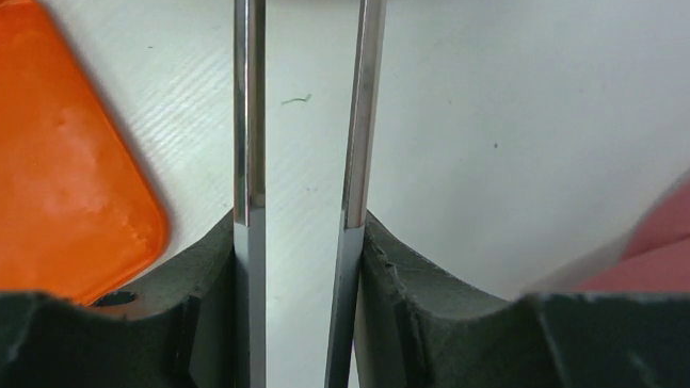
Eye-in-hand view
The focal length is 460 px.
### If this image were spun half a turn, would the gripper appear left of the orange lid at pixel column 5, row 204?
yes

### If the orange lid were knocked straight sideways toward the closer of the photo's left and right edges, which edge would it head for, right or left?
left

